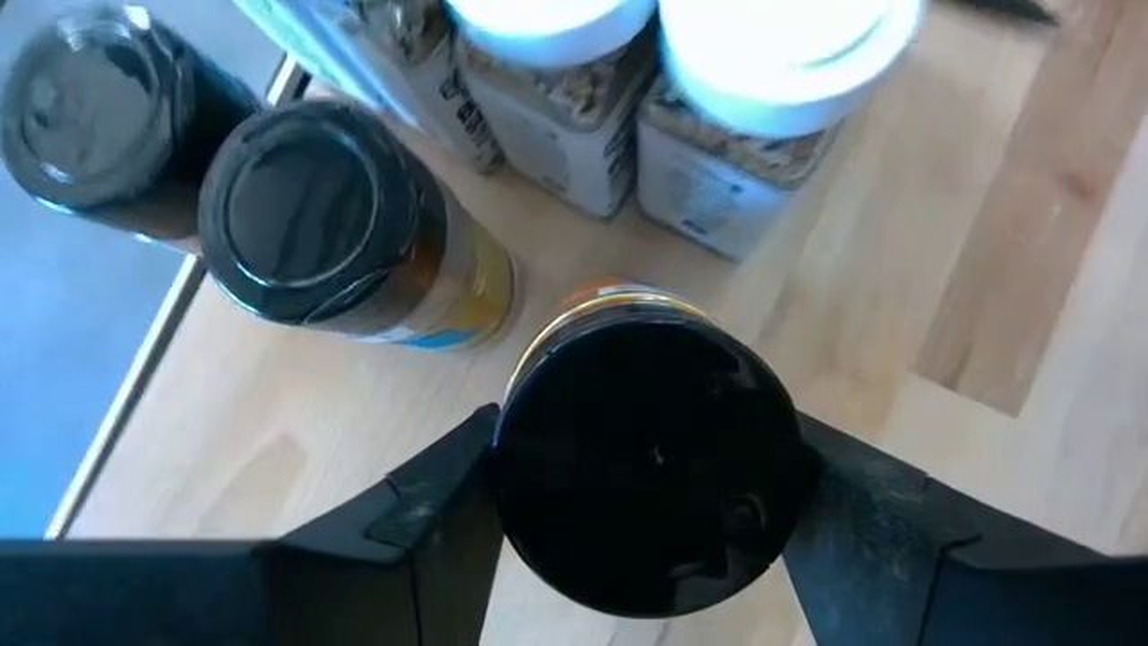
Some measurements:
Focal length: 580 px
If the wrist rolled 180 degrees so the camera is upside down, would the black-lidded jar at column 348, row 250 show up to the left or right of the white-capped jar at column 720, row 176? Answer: Right.
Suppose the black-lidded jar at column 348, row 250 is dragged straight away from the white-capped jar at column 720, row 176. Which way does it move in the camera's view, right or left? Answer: Left.
